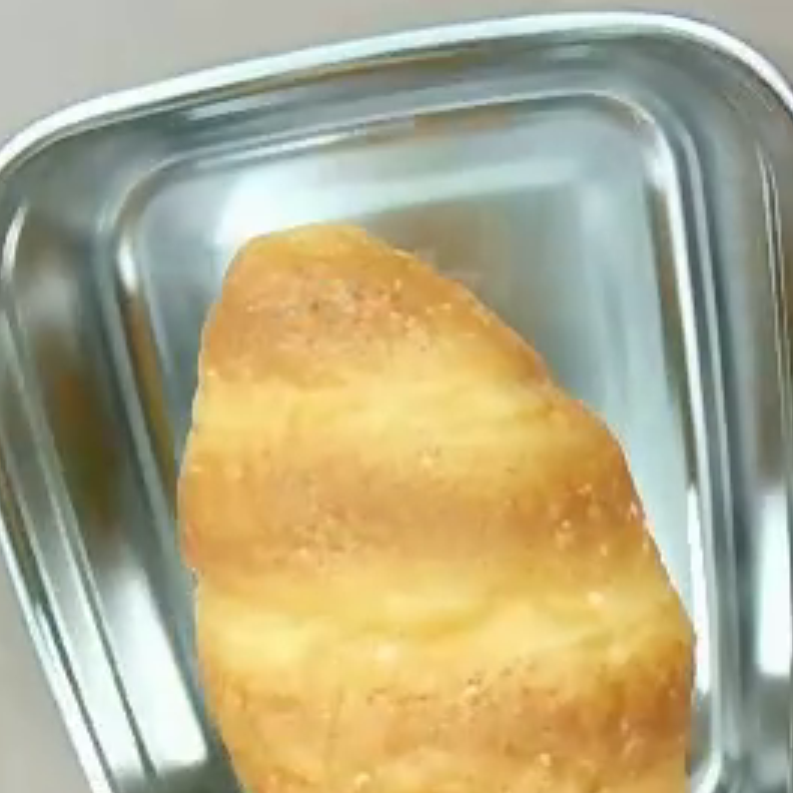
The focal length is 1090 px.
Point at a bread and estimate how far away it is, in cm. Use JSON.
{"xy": [437, 668], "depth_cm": 9.3}
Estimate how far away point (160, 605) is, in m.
0.197
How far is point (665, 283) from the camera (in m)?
0.194
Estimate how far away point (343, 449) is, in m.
0.095
